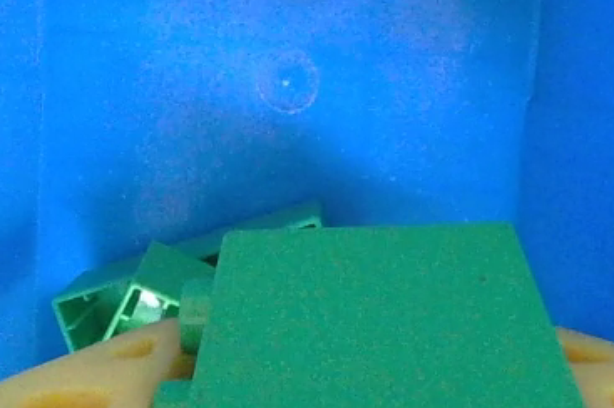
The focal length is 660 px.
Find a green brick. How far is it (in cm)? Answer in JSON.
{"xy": [399, 382], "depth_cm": 6.2}
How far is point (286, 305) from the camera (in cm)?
7.1
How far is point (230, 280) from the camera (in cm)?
7.5
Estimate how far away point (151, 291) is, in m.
0.141
